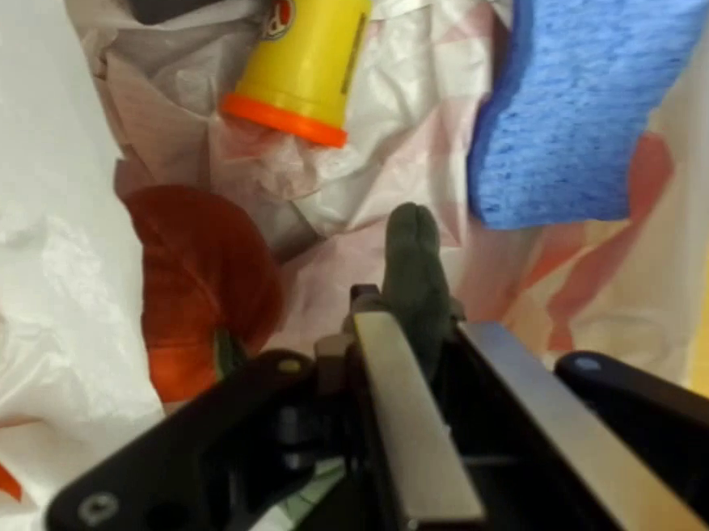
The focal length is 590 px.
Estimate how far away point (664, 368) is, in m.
0.251
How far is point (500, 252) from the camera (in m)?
0.288
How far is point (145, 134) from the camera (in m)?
0.252
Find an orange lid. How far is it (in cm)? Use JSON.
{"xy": [245, 107], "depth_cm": 22.2}
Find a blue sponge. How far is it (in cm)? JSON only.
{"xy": [612, 4], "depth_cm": 21.7}
